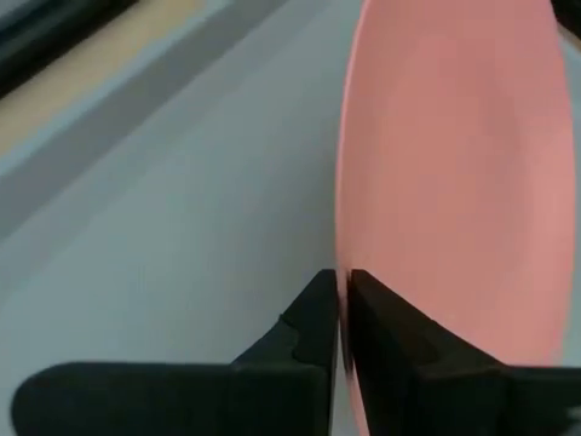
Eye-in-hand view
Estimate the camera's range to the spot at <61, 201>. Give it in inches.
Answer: The depth is 7.8 inches.
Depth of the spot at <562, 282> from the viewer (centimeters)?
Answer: 18.6 centimeters, roughly.
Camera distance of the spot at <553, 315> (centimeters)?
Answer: Roughly 18.1 centimeters from the viewpoint.
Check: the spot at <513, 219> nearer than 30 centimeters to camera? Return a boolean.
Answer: true
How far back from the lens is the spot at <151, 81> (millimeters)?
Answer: Looks like 218 millimeters.
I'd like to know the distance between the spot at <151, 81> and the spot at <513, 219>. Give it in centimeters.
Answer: About 19.8 centimeters apart.
